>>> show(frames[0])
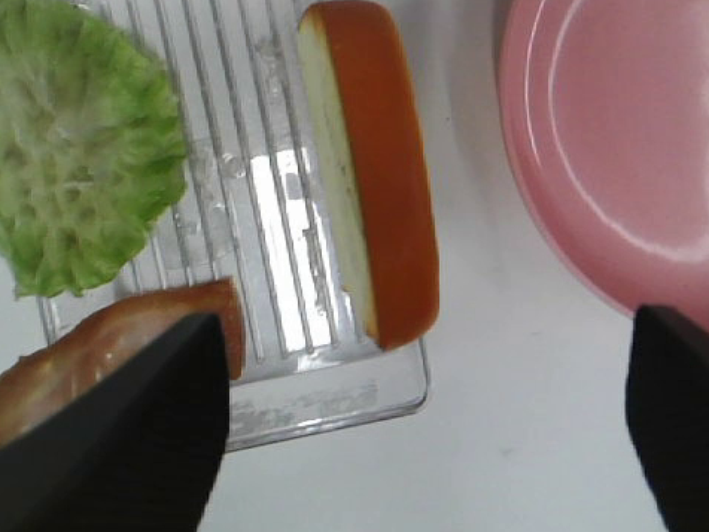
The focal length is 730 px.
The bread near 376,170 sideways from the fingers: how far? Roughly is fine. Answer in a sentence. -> That's 1 centimeter to the left.
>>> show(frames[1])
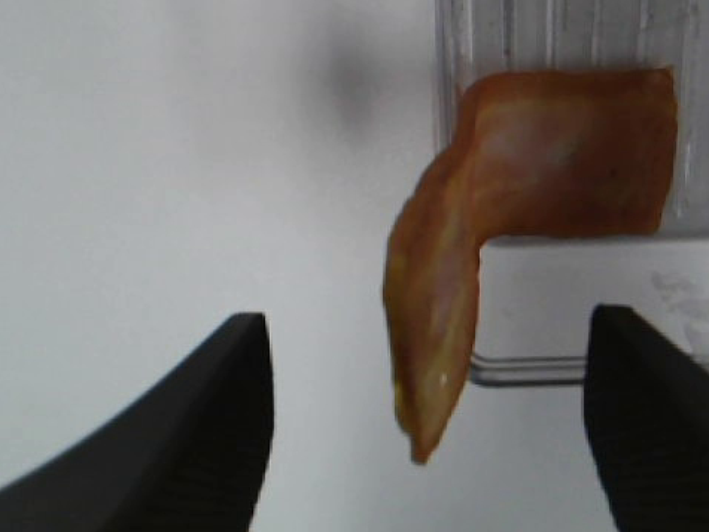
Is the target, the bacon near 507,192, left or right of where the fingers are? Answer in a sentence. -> I'm going with right.
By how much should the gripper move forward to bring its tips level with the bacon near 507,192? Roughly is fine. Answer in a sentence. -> The bacon near 507,192 is 7 centimeters ahead.
